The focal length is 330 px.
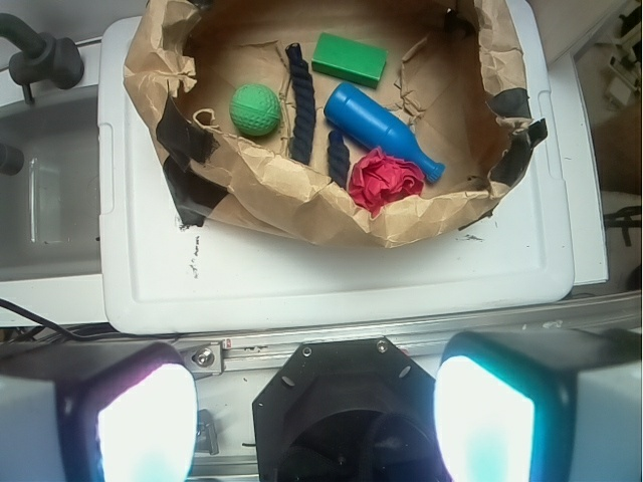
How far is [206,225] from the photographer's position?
0.32 m

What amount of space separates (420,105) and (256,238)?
19.1cm

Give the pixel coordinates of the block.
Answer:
(349, 58)

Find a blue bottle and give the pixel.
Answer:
(382,131)

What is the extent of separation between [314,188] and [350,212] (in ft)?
0.08

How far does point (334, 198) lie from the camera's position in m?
0.18

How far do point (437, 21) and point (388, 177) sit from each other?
6.43 inches

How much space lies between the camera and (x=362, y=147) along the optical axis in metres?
0.29

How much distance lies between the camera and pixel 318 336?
0.31 metres

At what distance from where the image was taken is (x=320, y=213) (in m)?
0.19

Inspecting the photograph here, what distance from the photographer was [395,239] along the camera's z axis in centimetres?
19.0

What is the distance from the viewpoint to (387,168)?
26.1cm

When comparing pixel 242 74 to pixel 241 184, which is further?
pixel 242 74

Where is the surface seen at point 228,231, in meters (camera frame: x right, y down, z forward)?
(-0.073, -0.014, 0.316)

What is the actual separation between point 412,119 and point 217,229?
0.20m

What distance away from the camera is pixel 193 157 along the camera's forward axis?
19.4cm

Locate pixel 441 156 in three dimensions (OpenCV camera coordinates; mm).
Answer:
(117, -77, 282)

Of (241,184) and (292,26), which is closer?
(241,184)
